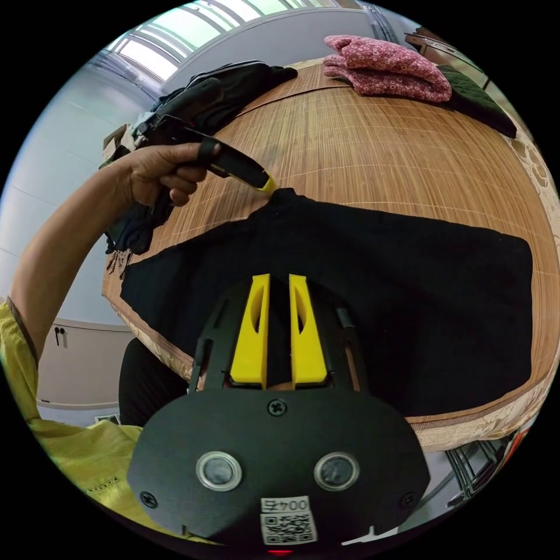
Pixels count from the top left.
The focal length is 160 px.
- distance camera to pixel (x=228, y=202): 35.3 cm
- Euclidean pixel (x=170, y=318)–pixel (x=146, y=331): 22.4 cm
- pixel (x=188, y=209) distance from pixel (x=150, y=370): 58.7 cm
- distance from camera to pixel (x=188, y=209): 44.0 cm
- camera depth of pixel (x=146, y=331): 42.2 cm
